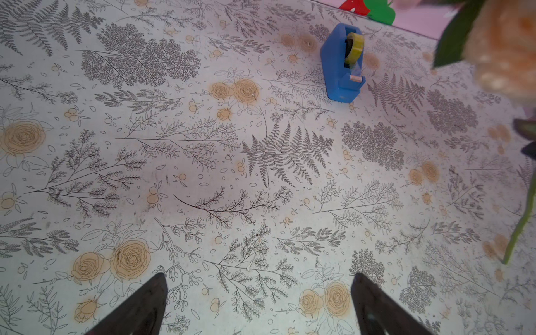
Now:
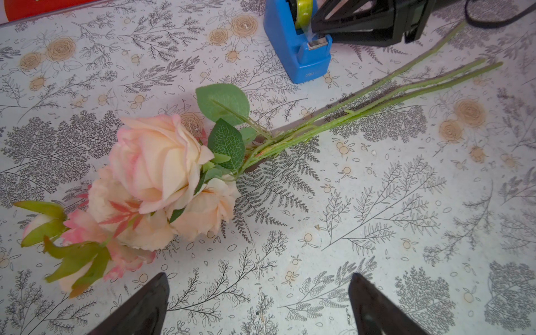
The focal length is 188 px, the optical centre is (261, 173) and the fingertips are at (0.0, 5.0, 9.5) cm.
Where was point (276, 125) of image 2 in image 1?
[308, 119]
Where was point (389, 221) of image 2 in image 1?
[361, 214]
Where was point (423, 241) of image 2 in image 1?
[378, 236]
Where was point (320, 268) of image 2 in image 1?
[308, 224]
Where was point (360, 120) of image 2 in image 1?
[363, 143]
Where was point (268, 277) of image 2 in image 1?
[272, 215]
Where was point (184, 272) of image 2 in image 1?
[214, 185]
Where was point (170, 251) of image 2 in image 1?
[208, 167]
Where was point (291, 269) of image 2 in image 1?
[288, 216]
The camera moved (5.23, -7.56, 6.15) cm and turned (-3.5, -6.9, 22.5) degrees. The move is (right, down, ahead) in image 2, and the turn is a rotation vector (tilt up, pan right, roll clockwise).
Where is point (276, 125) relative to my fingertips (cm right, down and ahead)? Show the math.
Same point in image 1: (308, 119)
Lens distortion: small
Without the rotation = (308, 119) rotated by (3.5, 6.9, -22.5) degrees = (305, 85)
Disparity in y = 85 - 125 = -40 px
Pixels from centre = 85 - 173 = -88 px
Depth = (focal length * move down - pixels from centre * move ahead) / disparity = (188 * (-7.56) - (-88) * 6.15) / (-40) = (-1421.28 - (-541.2)) / (-40) = -880.08 / (-40) = 22.0 cm
Right of the camera ~ 1.7 cm
Down from the camera ~ -5.3 cm
From the fingertips = (right, down, depth) - fingertips = (1.7, -5.3, 22.0) - (0.0, 5.0, 9.5) = (1.7, -10.3, 12.5) cm
Would the fingertips close on that exact spot? no
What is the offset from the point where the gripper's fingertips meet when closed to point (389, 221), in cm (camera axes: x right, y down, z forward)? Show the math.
Same point in image 1: (361, 214)
Lens distortion: small
Without the rotation = (361, 214) rotated by (3.5, 6.9, -22.5) degrees = (398, 156)
Disparity in y = 156 - 221 = -65 px
Pixels from centre = 156 - 173 = -17 px
Depth = (focal length * move down - pixels from centre * move ahead) / disparity = (188 * (-7.56) - (-17) * 6.15) / (-65) = (-1421.28 - (-104.55)) / (-65) = -1316.73 / (-65) = 20.3 cm
Right of the camera ~ 13.8 cm
Down from the camera ~ 4.8 cm
From the fingertips = (right, down, depth) - fingertips = (13.8, 4.8, 20.3) - (0.0, 5.0, 9.5) = (13.8, -0.2, 10.8) cm
Would the fingertips close on that exact spot? no
